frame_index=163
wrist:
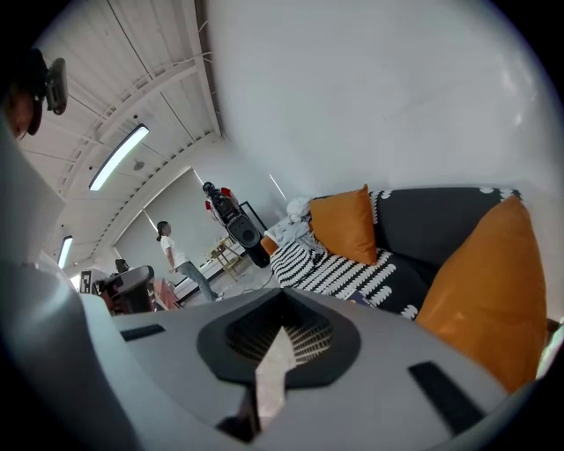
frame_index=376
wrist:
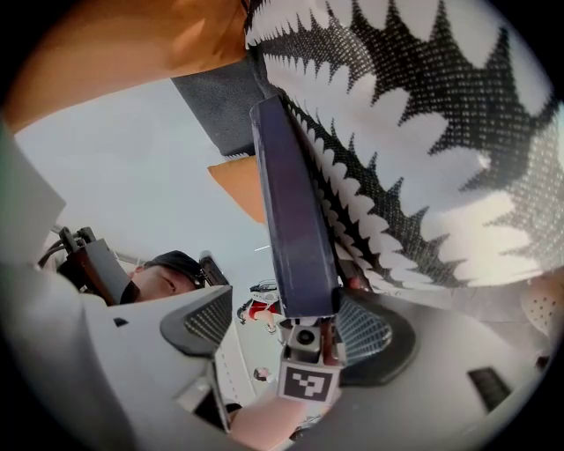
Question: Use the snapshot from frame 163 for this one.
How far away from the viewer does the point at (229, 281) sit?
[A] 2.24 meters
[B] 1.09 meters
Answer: A

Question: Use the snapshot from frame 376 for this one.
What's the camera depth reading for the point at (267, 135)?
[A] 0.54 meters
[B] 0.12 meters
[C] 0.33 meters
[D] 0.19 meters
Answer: B

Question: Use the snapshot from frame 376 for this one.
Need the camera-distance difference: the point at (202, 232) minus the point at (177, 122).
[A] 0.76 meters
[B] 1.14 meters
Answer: A

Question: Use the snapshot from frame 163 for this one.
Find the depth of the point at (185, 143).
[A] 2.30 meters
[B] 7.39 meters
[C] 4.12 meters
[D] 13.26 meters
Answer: A

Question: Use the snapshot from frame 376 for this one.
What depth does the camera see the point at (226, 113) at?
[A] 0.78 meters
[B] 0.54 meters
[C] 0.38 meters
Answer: C

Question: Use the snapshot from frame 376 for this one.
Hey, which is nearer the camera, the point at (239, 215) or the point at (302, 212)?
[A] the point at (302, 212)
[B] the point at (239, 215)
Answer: A

